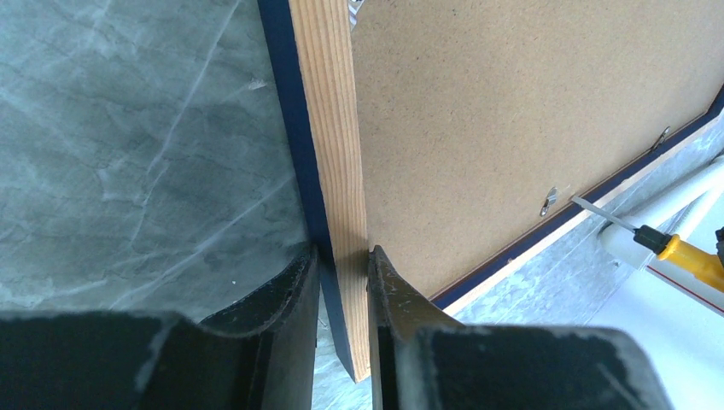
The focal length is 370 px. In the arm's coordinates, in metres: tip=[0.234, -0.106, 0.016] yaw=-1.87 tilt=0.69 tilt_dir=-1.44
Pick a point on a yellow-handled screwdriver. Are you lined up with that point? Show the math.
Yellow-handled screwdriver: pixel (672, 249)
Spot straight below the gripper: (345, 250)
Offset right in the picture ≈ 0.192 m
Offset up in the picture ≈ -0.050 m
Picture right, in the arm's axes = (cos(yaw), sin(yaw)) = (cos(-1.87), sin(-1.87)) = (-0.295, -0.956)
Picture up, in the arm's axes = (-sin(yaw), cos(yaw)) = (0.956, -0.295)
Move = offset right × picture right + offset up × picture up = 0.192 × (-0.295, -0.956) + (-0.050) × (0.956, -0.295) = (-0.104, -0.169) m
Goal = tip + move = (0.234, -0.106) + (-0.104, -0.169) = (0.130, -0.275) m
Length of the move = √((-0.104)² + (-0.169)²) = 0.198 m
Lined up (within 0.02 m)? 0.198 ≥ 0.02, so no
